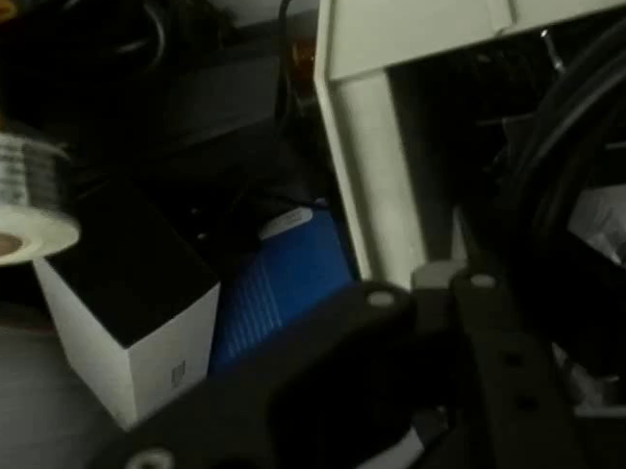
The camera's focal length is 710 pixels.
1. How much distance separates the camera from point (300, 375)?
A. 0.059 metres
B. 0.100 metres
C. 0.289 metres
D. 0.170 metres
B. 0.100 metres
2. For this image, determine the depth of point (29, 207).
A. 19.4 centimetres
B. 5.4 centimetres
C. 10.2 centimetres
A. 19.4 centimetres
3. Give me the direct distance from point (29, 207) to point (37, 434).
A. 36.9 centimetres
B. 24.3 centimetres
B. 24.3 centimetres
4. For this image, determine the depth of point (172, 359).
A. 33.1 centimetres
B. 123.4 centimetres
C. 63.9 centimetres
A. 33.1 centimetres
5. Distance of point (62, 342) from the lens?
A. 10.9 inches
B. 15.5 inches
B. 15.5 inches
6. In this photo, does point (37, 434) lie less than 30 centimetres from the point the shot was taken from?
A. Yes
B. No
B. No
